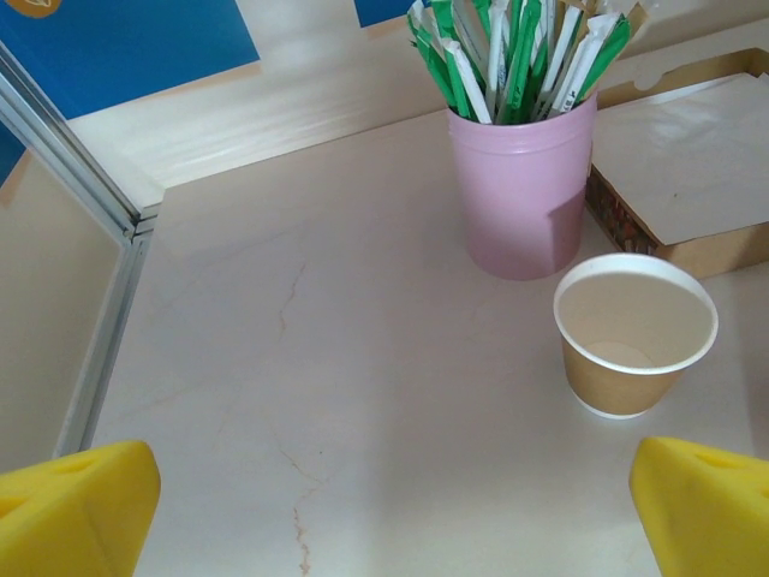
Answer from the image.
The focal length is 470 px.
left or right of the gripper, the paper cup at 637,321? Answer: right
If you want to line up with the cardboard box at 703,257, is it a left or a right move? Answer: right
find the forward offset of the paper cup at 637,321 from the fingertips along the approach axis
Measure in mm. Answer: 223
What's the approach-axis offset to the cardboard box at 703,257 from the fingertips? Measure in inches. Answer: 10.7
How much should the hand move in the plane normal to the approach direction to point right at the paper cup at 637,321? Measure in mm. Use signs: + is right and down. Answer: 176, 94
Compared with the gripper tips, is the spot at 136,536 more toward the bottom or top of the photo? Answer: bottom
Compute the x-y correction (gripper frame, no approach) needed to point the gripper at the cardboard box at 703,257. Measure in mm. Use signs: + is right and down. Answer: 244, 65
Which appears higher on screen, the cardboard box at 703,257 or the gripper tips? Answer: the cardboard box at 703,257
